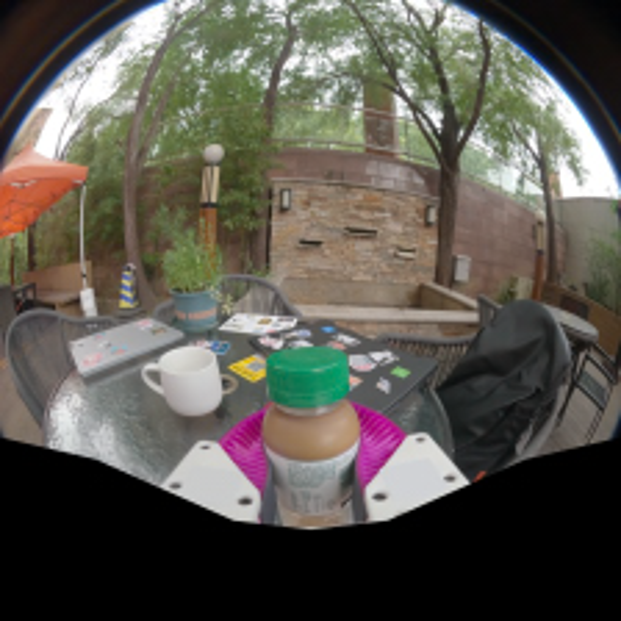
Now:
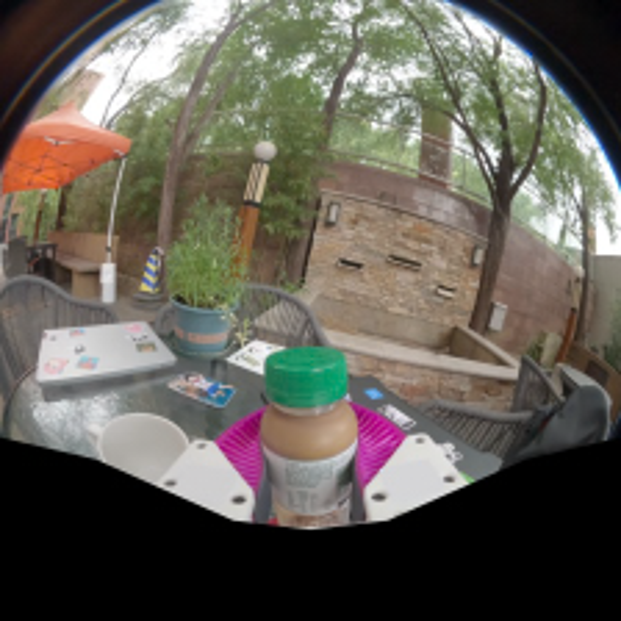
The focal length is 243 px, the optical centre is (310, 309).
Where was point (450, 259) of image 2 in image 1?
[404, 222]
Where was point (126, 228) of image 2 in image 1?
[94, 252]
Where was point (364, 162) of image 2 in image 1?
[309, 145]
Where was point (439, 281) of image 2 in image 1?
[397, 244]
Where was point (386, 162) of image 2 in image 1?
[332, 141]
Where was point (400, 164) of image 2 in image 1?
[345, 142]
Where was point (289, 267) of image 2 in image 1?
[253, 257]
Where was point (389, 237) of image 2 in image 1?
[342, 212]
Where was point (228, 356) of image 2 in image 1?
[220, 326]
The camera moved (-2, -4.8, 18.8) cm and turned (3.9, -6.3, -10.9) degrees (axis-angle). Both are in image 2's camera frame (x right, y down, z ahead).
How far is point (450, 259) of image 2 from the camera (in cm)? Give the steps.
Match in image 1: (404, 222)
Lens distortion: too large to triangulate
Depth by eye: about 297.1 cm
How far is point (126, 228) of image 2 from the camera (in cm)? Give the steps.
Match in image 1: (94, 252)
Lens distortion: too large to triangulate
Depth by eye: about 309.4 cm
